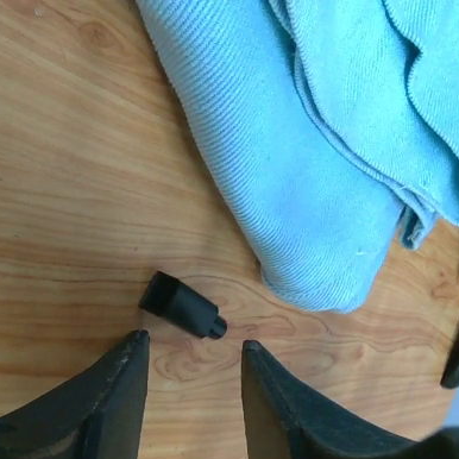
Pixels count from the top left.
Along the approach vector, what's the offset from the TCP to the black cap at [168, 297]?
0.3 inches

